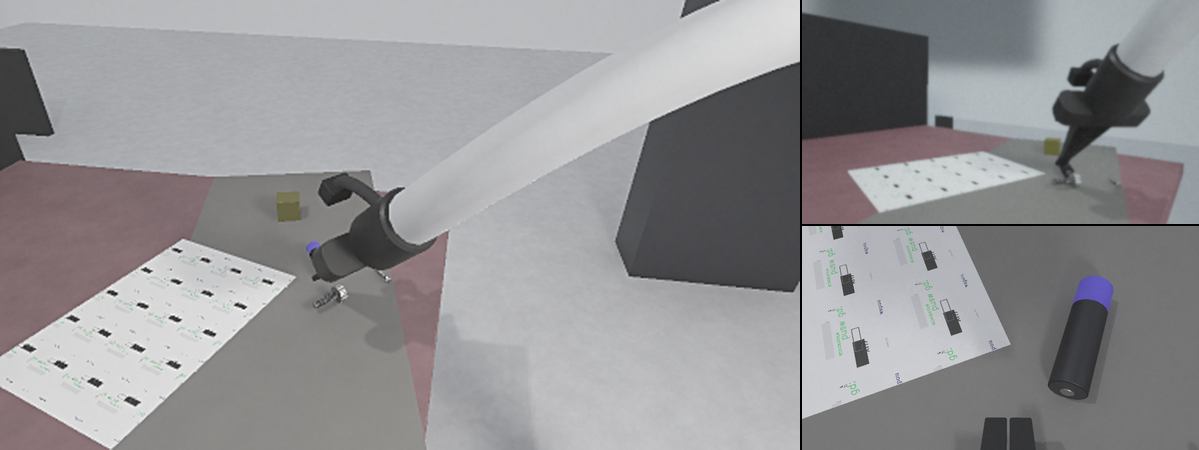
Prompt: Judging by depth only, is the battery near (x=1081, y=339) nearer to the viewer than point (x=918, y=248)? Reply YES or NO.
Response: YES

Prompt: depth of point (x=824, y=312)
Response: About 20.8 centimetres

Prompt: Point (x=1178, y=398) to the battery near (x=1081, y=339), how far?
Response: About 6.1 centimetres

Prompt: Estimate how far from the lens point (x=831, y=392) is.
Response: About 17.9 centimetres

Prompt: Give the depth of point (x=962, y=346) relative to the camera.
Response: About 19.0 centimetres

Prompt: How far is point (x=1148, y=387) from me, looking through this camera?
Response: About 17.1 centimetres

